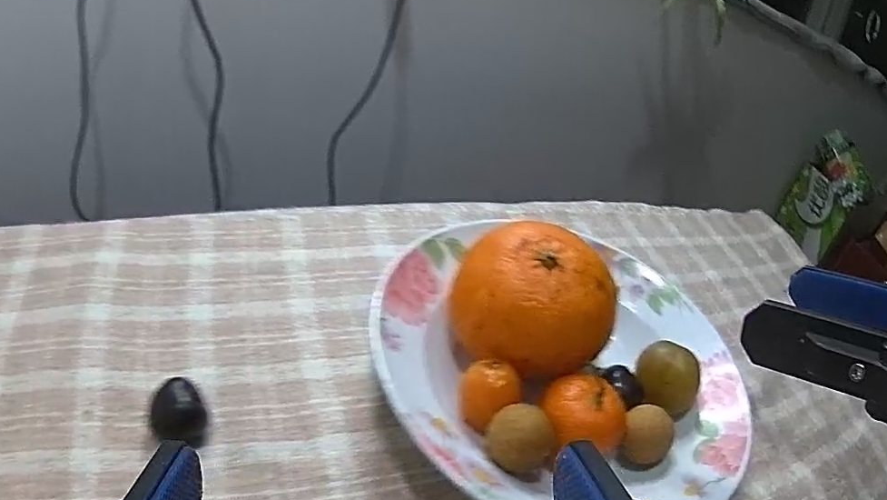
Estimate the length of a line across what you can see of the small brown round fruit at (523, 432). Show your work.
True size ≈ 2.4 cm
Endpoints: (498, 465), (541, 411)
Size in pixels = √((541 - 498)² + (465 - 411)²) = 69 px
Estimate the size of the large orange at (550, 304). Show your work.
True size ≈ 6.7 cm
Endpoints: (459, 271), (612, 327)
Size in pixels = √((612 - 459)² + (327 - 271)²) = 163 px
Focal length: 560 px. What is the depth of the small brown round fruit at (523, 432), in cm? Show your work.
Depth = focal length · true size / size in pixels = 560 · 2.4 / 69 = 19.5 cm
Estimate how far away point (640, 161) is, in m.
0.605
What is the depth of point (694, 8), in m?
0.469
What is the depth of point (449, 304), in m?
0.235
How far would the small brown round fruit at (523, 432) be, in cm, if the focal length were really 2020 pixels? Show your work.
Depth = focal length · true size / size in pixels = 2020 · 2.4 / 69 = 70.3 cm
